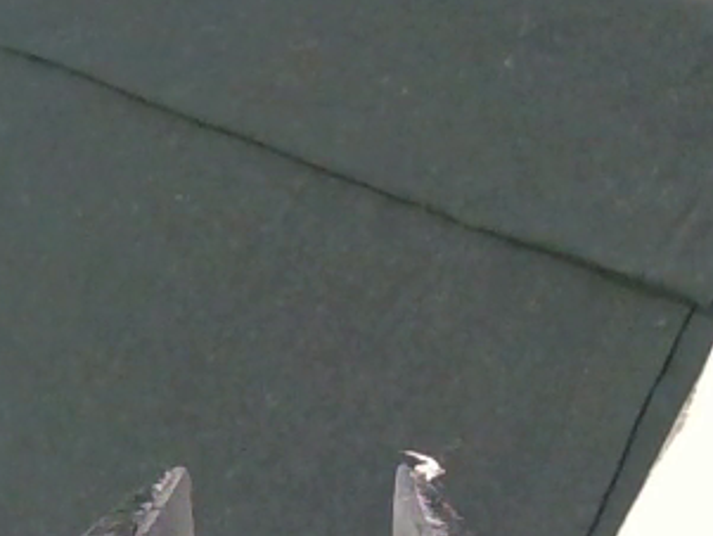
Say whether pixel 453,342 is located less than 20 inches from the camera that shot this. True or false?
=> true
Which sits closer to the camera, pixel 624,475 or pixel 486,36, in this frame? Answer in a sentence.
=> Pixel 624,475 and pixel 486,36 differ in depth, and the closer of them is pixel 624,475.
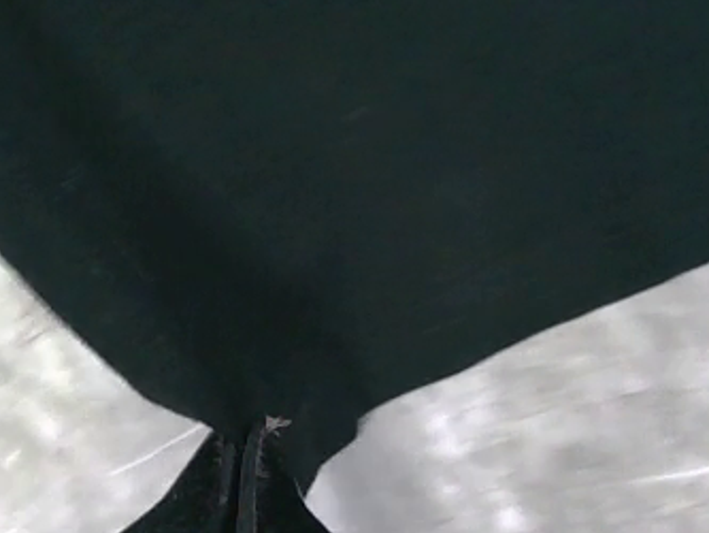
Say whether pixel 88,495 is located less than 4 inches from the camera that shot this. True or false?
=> false
